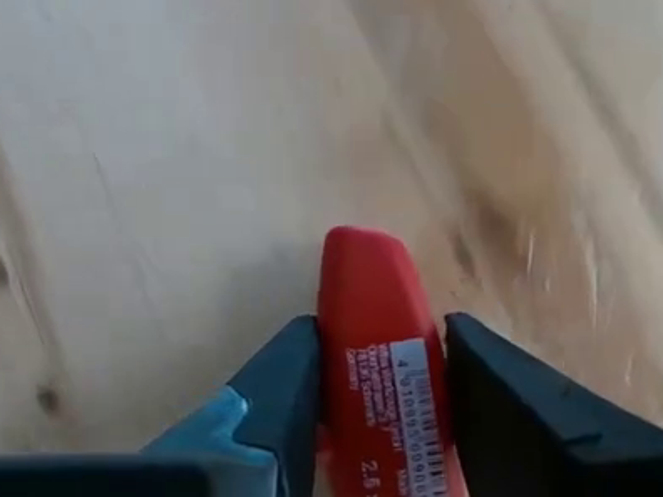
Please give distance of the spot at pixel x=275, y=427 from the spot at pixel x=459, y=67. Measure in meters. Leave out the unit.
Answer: 0.097
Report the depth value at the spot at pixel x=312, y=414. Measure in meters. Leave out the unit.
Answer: 0.083
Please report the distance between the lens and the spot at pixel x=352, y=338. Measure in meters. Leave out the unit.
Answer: 0.098
